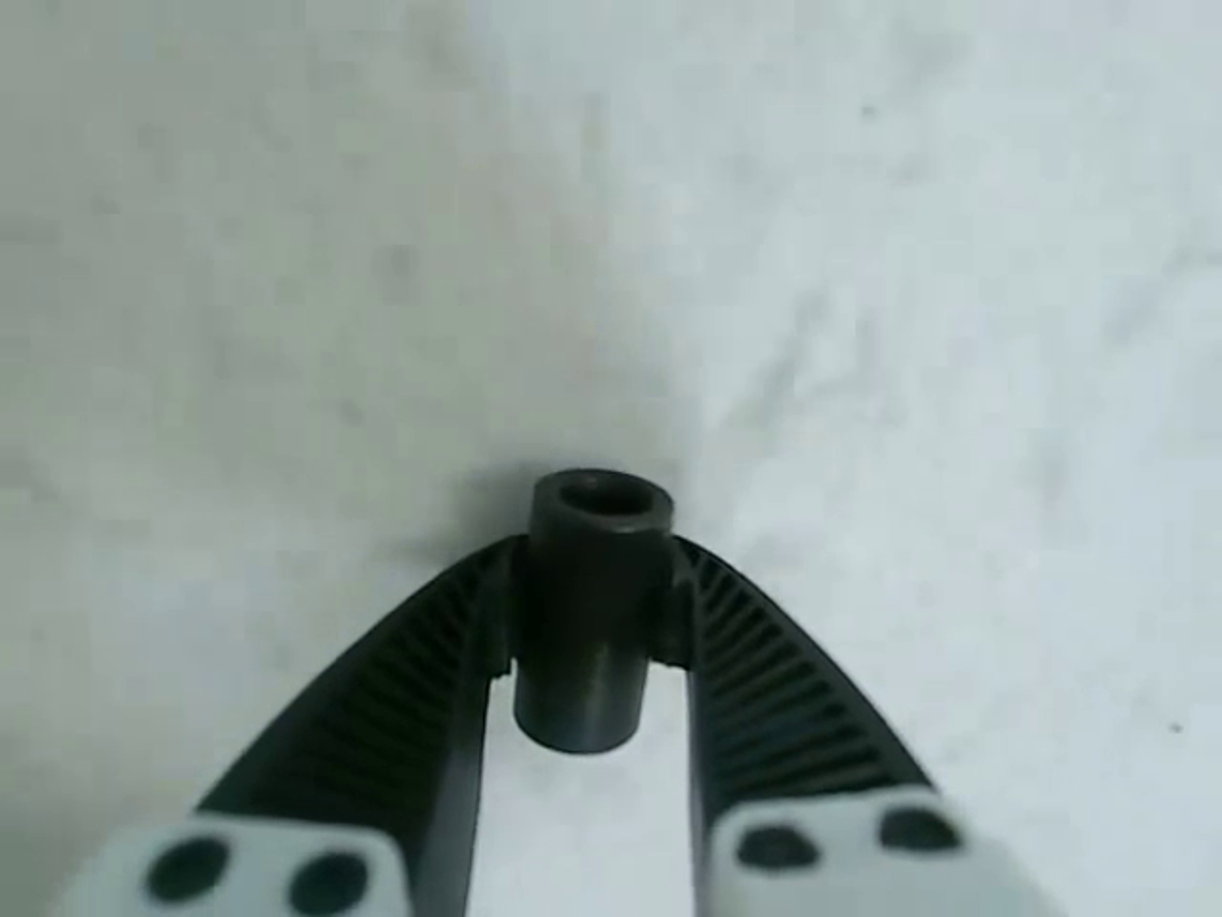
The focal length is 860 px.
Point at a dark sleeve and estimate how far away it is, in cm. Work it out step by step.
Pixel: (598, 623)
Edge pixels: (577, 754), (607, 471)
Span in pixels = √((607 − 577)² + (754 − 471)²) = 285 px
Physical span ≈ 4.2 cm
Distance = focal length × physical span ÷ span in pixels = 860 × 4.2 ÷ 285 = 12.7 cm
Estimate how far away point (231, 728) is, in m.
0.154
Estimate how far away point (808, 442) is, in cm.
13.7
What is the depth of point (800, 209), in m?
0.124
